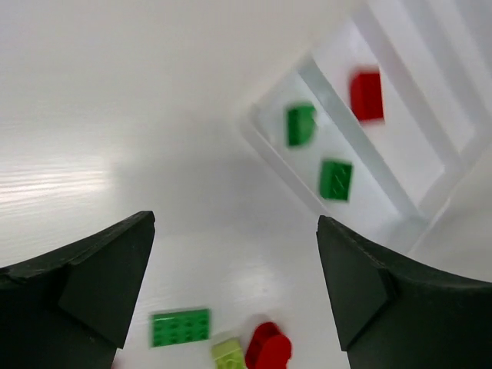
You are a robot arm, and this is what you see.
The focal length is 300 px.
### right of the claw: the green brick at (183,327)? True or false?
False

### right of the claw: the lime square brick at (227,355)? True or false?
False

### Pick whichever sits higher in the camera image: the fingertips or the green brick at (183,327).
The fingertips

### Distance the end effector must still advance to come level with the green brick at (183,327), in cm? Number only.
0.8

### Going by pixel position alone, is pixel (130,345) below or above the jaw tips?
Below

